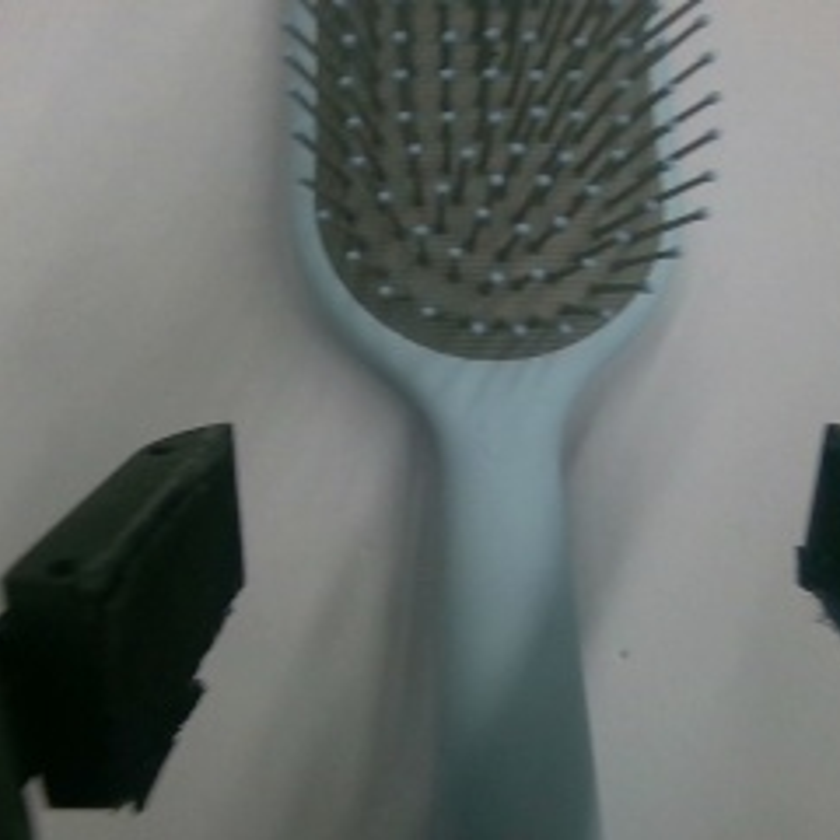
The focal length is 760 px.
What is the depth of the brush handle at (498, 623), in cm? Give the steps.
Actual span ≈ 2.2 cm
Endpoints: (442, 623), (575, 623)
Span in pixels = 575 - 442 = 133 px
Distance from the camera = focal length · actual span / span in pixels = 760 · 2.2 / 133 = 12.6 cm
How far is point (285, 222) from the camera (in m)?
0.152
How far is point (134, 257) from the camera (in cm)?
14.9
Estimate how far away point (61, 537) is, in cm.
7.0
